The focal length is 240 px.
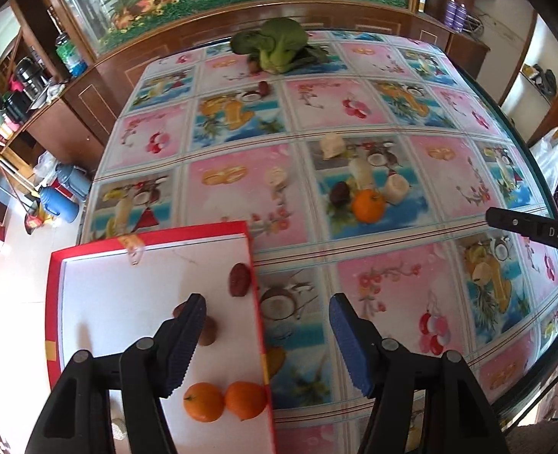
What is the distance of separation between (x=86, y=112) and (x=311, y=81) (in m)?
1.321

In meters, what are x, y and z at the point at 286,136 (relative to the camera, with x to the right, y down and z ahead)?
(0.010, -0.112, 0.277)

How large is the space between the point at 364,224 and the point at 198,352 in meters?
0.198

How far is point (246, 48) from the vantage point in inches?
12.27

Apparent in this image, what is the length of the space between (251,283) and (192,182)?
0.461 ft

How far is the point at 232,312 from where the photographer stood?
0.634 ft

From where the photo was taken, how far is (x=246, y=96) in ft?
1.054

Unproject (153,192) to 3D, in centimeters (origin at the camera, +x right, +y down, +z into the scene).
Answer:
(-15.5, -4.5, 25.9)

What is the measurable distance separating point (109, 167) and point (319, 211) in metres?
0.305

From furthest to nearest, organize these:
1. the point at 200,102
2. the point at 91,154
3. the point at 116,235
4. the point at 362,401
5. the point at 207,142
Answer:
the point at 91,154 > the point at 200,102 > the point at 207,142 > the point at 116,235 > the point at 362,401

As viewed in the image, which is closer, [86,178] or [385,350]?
[385,350]

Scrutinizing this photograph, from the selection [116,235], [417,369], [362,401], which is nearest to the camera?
[417,369]

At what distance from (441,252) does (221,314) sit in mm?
230

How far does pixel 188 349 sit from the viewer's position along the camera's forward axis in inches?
3.19

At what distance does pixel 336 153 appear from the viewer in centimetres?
24.4

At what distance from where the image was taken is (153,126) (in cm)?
31.2

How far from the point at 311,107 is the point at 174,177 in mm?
208

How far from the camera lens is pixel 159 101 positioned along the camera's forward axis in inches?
13.45

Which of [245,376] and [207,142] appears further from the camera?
[207,142]

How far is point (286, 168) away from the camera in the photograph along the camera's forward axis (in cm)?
25.8

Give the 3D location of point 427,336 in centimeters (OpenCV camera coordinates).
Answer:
(14.3, 10.1, 17.2)

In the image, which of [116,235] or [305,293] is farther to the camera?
[116,235]

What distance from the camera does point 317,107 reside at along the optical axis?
300 mm
